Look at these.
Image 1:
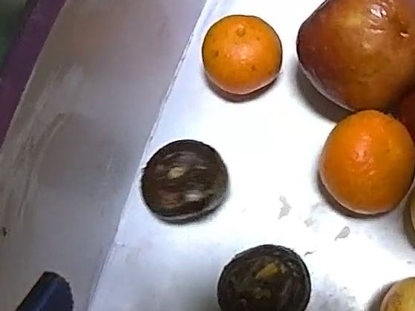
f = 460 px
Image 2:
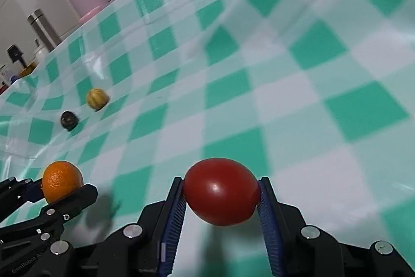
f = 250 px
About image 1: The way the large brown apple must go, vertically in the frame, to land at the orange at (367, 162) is down.
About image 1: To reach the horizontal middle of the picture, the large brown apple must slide left.
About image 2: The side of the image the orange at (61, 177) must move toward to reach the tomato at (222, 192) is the right.
